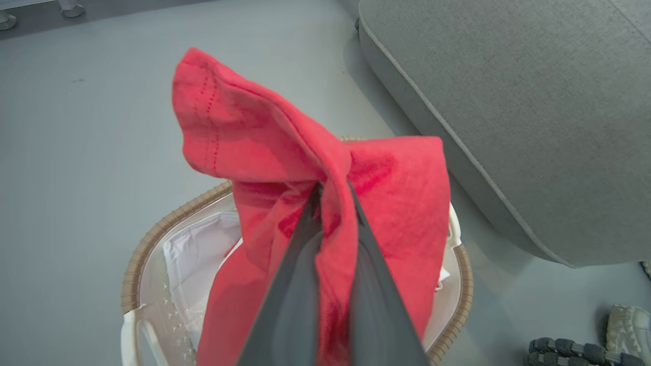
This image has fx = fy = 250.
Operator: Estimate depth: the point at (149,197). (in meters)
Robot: 0.31 m from the camera.
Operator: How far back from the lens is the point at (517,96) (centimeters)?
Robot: 28 cm or so.
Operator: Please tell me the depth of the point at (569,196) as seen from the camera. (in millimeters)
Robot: Close to 274 mm.
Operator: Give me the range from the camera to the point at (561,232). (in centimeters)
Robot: About 30 cm.
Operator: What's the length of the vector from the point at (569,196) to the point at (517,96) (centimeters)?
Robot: Approximately 13 cm.
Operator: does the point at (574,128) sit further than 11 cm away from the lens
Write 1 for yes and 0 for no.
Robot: 1
